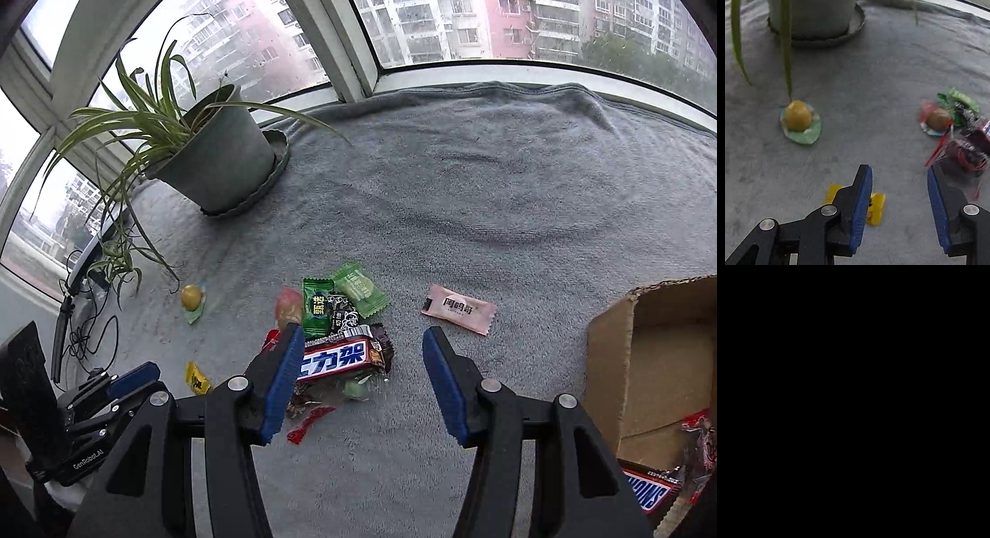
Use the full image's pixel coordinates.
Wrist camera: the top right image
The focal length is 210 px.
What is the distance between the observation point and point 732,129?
0.195m

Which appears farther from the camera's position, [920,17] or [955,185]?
[920,17]

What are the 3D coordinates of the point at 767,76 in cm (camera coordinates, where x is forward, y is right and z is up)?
(23.2, -11.2, 6.4)

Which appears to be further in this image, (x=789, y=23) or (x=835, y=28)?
(x=835, y=28)

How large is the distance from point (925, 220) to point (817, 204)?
9.8 cm

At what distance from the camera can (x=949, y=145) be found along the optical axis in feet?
0.616

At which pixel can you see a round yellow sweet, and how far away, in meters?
(799, 116), 0.197 meters

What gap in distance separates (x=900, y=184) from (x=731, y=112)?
195mm

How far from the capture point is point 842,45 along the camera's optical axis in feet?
0.895

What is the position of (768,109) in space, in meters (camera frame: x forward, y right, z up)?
(0.213, -0.098, 0.023)

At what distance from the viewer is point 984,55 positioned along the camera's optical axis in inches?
12.54

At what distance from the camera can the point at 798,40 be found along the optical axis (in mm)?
248

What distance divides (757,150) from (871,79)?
0.505 ft

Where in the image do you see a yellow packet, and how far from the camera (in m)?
(875, 205), 0.171 m

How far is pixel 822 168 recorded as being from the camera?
0.627ft

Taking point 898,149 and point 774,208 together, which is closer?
point 774,208

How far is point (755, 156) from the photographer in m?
0.186

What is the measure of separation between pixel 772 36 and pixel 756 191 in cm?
21.5

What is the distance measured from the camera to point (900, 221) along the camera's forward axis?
0.174 m
